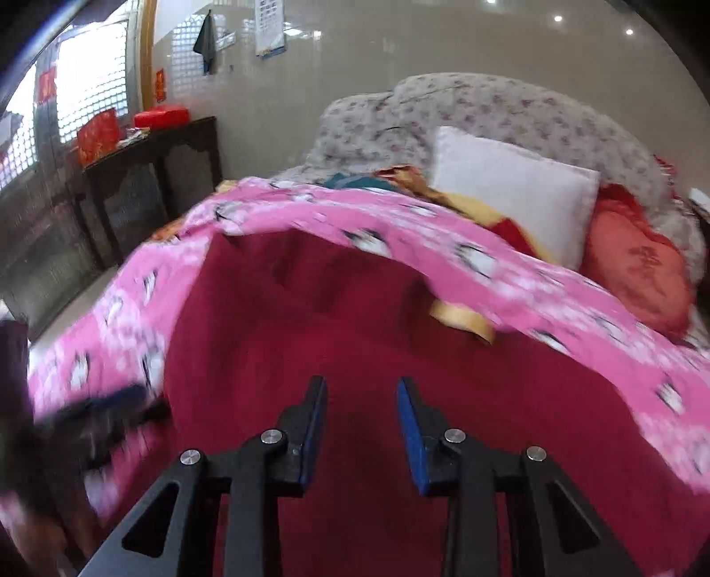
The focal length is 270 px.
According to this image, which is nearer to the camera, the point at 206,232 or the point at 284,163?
the point at 206,232

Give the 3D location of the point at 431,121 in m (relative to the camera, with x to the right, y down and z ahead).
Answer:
(0.196, -0.502, 0.564)

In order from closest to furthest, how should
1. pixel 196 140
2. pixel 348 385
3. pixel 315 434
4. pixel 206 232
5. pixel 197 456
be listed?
1. pixel 197 456
2. pixel 315 434
3. pixel 348 385
4. pixel 206 232
5. pixel 196 140

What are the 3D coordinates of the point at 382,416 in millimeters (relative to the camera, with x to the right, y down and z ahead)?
(13, 52, 132)

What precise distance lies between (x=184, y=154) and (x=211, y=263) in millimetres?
1919

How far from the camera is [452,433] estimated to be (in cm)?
7.4

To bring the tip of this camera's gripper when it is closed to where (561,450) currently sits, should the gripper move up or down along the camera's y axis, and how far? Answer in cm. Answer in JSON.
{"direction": "down", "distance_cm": 4.9}

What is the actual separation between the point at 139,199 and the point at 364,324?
243.0 centimetres

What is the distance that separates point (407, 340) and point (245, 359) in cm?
10.2

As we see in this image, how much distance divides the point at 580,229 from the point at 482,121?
35.3 cm

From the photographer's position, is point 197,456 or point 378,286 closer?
point 197,456

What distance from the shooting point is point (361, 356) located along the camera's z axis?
15.2 cm

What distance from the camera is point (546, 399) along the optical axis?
152 mm

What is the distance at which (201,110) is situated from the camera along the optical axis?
1.12m

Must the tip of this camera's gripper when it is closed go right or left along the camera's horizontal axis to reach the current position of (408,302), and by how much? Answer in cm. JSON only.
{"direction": "right", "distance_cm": 3.6}

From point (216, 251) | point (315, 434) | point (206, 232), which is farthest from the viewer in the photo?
point (206, 232)

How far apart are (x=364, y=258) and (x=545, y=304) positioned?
7.76 inches

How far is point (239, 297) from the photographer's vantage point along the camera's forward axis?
0.17 meters

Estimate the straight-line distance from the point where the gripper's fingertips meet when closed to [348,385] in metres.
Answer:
0.01

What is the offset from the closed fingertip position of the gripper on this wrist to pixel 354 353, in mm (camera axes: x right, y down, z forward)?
(-2, -15, 23)

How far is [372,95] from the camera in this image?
634 mm

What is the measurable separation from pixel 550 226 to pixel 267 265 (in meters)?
0.54

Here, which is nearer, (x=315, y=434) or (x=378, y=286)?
(x=315, y=434)

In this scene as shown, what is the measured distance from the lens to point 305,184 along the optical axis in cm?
46.4

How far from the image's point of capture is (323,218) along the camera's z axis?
0.26 m

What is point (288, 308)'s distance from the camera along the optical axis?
169 mm

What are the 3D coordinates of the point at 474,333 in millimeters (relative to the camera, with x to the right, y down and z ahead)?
(92, 15, 200)
